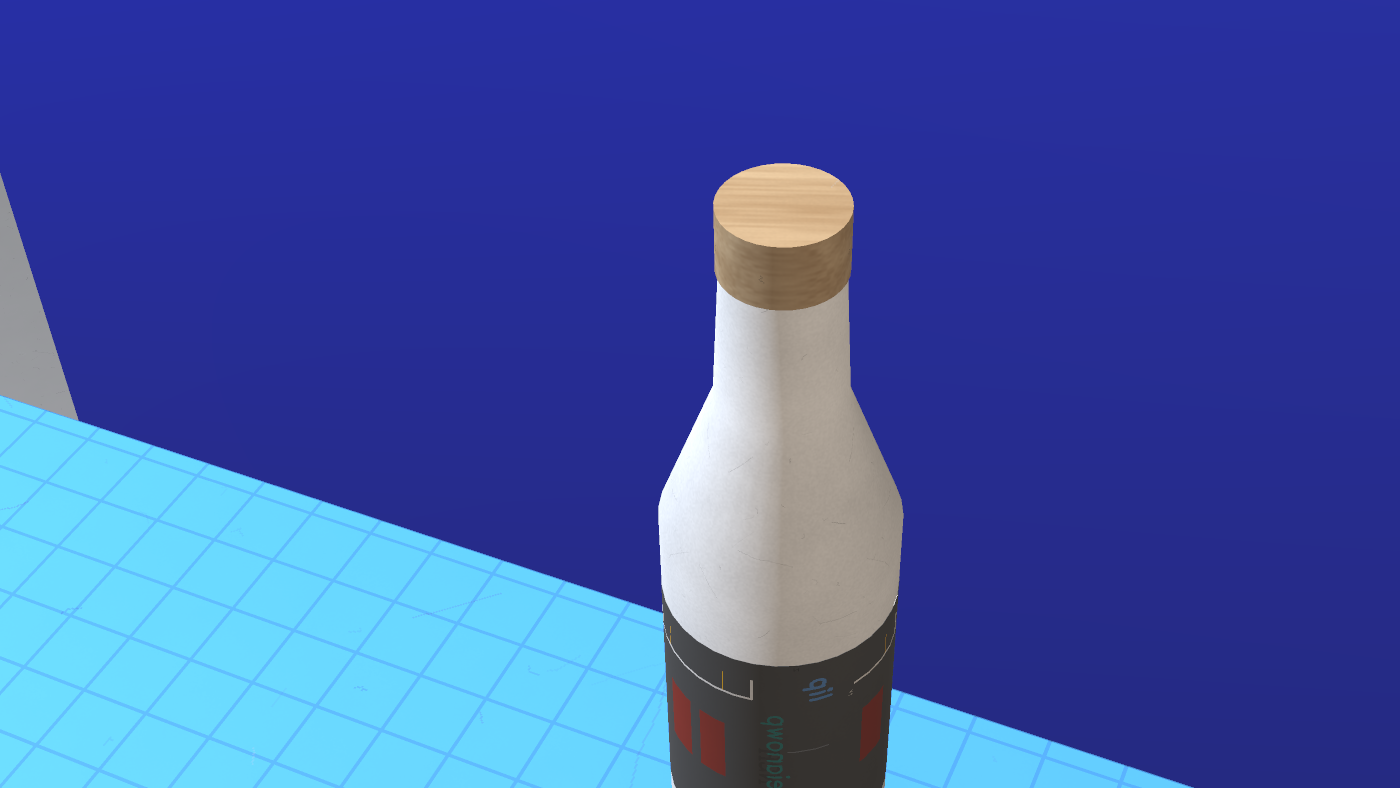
1. Which of these is closer to the viewer: the bottle @ x=780, y=514 or the spot at pixel x=372, y=191?
the bottle @ x=780, y=514
2. Quick one: depth of the spot at pixel x=869, y=676 in cm? No need to be exact. Spell it out.
forty-nine centimetres
3. Pick the farther one: the spot at pixel x=683, y=753 or the spot at pixel x=933, y=475.
the spot at pixel x=933, y=475
4. How far into the scene is the spot at pixel x=1336, y=671, counting from the camera in cm? No need to be exact. Spell it out.
one hundred one centimetres
5. distance camera the spot at pixel x=726, y=653
(in cm) No need to be exact. Spell it out.
forty-eight centimetres
6. Does the spot at pixel x=1073, y=692 lie beyond 60 centimetres of the camera?
yes
7. What is the direct line distance between the spot at pixel x=933, y=475 and the bottle @ x=780, y=514 in cm? No need to be exact. Spell it out.
sixty-one centimetres
